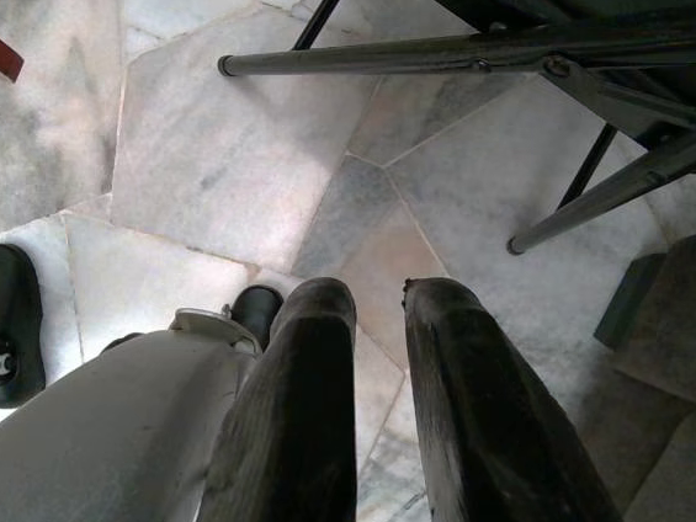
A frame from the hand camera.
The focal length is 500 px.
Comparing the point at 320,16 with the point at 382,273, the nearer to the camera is the point at 320,16.
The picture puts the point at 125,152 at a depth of 622 millimetres.
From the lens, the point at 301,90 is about 637 millimetres away.
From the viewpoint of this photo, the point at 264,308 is 619 millimetres away.
